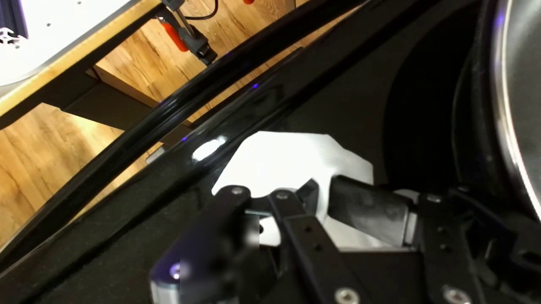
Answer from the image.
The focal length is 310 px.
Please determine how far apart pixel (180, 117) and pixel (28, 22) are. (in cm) 20.9 cm
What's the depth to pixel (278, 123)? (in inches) 8.0 in
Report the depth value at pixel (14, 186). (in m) 1.172 m
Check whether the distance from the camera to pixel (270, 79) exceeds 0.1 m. yes
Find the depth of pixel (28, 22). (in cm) 33.2 cm
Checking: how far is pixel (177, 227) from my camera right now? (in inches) 7.9 in
